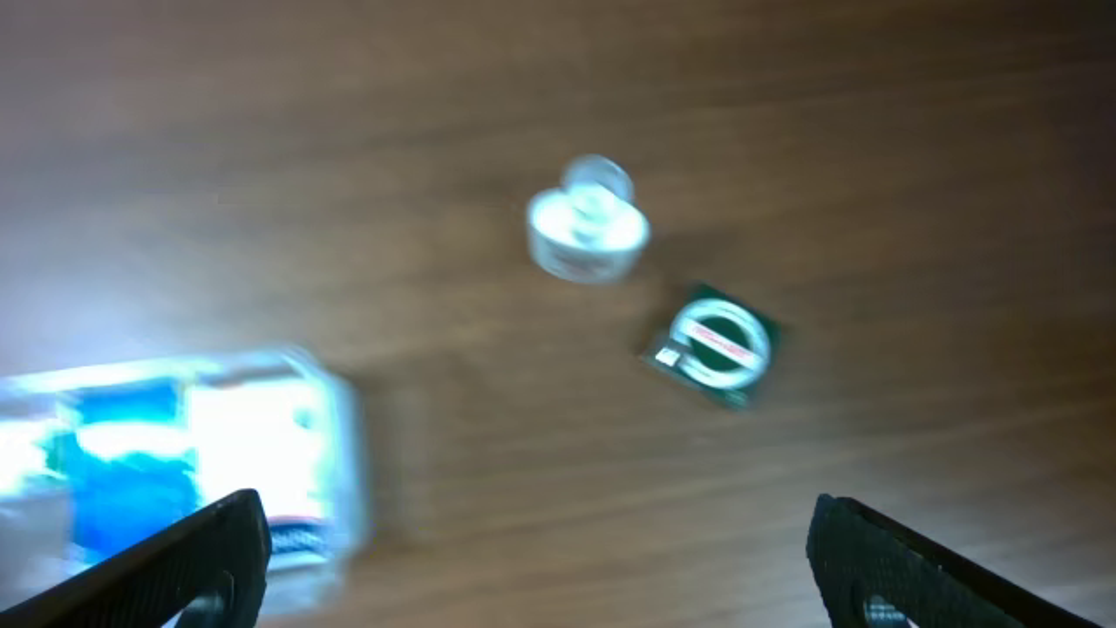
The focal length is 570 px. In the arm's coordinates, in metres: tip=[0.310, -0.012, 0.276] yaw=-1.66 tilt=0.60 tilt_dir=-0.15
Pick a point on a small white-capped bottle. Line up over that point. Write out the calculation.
Small white-capped bottle: pixel (586, 225)
Spot straight below the gripper: (536, 439)
Gap right in the picture ~ 0.023 m
Gap up in the picture ~ 0.112 m
Picture right, in the arm's axes = (cos(yaw), sin(yaw)) = (cos(-1.66), sin(-1.66)) = (-0.089, -0.996)
Picture up, in the arm's axes = (-sin(yaw), cos(yaw)) = (0.996, -0.089)
Move = gap right * picture right + gap up * picture up = 0.023 * (-0.089, -0.996) + 0.112 * (0.996, -0.089) = (0.110, -0.033) m
New position = tip + move = (0.310, -0.012) + (0.110, -0.033) = (0.420, -0.045) m
Length of the move = sqrt(0.110**2 + (-0.033)**2) = 0.115 m
Lined up already (within 0.02 m)? 0.115 >= 0.02, so no
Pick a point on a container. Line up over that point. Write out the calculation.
Container: pixel (180, 430)
Spot straight below the gripper: (536, 439)
Gap right in the picture ~ -0.216 m
Gap up in the picture ~ 0.006 m
Picture right, in the arm's axes = (cos(yaw), sin(yaw)) = (cos(-1.66), sin(-1.66)) = (-0.089, -0.996)
Picture up, in the arm's axes = (-sin(yaw), cos(yaw)) = (0.996, -0.089)
Move = gap right * picture right + gap up * picture up = -0.216 * (-0.089, -0.996) + 0.006 * (0.996, -0.089) = (0.025, 0.215) m
New position = tip + move = (0.310, -0.012) + (0.025, 0.215) = (0.335, 0.203) m
Length of the move = sqrt(0.025**2 + 0.215**2) = 0.216 m
Lined up already (within 0.02 m)? 0.216 >= 0.02, so no
